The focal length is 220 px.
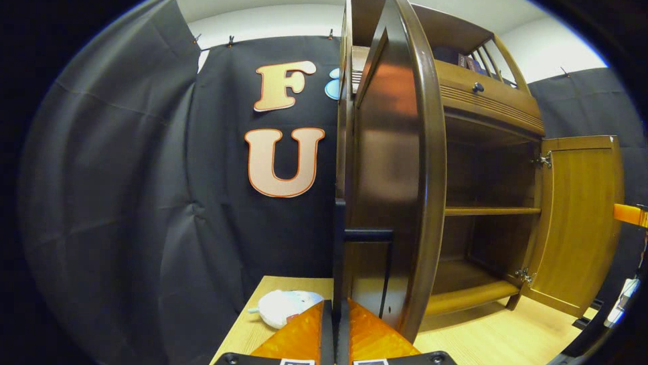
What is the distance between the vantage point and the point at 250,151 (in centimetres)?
87.9

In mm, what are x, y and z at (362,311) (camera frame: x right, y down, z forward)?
(23, 88, 106)

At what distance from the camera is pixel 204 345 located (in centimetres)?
57.6

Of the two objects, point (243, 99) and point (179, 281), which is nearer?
point (179, 281)

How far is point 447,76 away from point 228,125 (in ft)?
2.887

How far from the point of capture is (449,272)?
603mm

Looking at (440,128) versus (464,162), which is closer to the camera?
(440,128)

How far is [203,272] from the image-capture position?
29.83 inches

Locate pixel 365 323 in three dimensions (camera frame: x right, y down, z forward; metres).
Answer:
(0.022, 0.086, 0.091)

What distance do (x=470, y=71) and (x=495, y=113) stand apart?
0.137 metres

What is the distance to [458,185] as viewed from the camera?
0.701 m

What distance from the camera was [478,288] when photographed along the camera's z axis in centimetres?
44.3

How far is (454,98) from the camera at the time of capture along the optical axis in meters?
0.365

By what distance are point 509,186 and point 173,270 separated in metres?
1.283

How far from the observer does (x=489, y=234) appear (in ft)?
1.983

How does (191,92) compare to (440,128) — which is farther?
(191,92)

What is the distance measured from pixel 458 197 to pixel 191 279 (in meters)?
1.157
